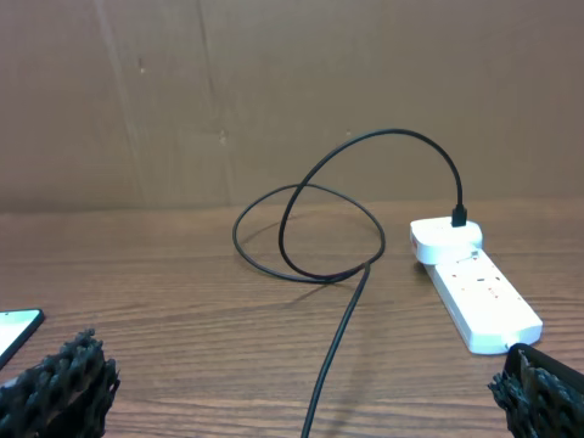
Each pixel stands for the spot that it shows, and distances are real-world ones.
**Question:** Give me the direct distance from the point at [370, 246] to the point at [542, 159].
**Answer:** About 30.3 centimetres

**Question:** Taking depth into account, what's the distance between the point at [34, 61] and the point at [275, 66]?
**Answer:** About 35.1 centimetres

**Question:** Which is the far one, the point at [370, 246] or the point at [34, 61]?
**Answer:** The point at [34, 61]

